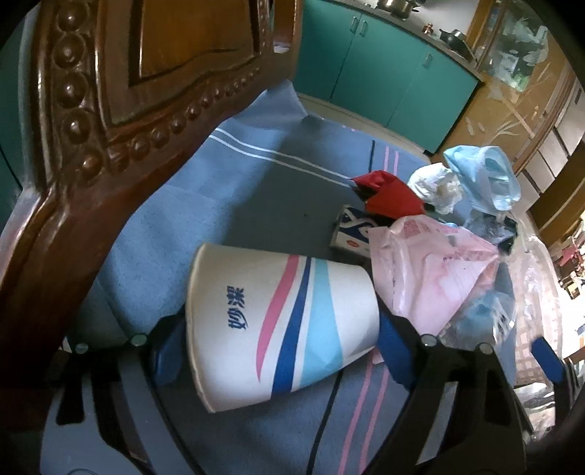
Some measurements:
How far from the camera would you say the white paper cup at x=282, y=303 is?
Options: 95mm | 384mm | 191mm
95mm
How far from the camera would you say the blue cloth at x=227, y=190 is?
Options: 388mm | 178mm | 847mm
178mm
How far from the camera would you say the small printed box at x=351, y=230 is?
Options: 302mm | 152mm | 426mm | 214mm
152mm
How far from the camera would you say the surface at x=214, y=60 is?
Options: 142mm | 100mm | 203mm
100mm
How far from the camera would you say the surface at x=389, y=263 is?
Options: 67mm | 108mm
108mm
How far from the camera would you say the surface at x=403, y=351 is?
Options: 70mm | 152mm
70mm
